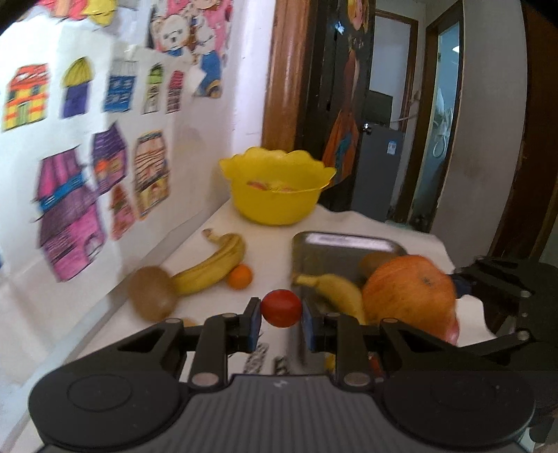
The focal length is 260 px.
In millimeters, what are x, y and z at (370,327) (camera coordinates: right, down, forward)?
(35, 34, 97)

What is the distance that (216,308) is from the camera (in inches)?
11.31

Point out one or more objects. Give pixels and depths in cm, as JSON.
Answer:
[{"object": "white wall", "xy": [209, 156], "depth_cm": 46.2}]

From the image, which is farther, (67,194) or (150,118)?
(150,118)

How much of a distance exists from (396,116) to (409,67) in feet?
1.758

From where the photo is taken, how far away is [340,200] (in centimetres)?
135.3

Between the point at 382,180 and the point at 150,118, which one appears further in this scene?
the point at 382,180

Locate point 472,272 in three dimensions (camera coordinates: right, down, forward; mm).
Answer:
(145, 22, 157)

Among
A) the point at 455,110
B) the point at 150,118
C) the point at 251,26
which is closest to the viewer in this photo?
the point at 150,118

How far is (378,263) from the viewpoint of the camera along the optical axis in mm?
346

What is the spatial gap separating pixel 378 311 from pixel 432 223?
172.7 centimetres

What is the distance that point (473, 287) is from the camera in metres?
0.154

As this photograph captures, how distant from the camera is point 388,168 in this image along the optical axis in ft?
5.896

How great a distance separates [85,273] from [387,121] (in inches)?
93.36

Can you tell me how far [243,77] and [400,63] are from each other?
2.156 m

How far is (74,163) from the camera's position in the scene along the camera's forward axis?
164 millimetres

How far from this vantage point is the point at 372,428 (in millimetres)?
41

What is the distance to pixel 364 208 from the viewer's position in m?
1.933
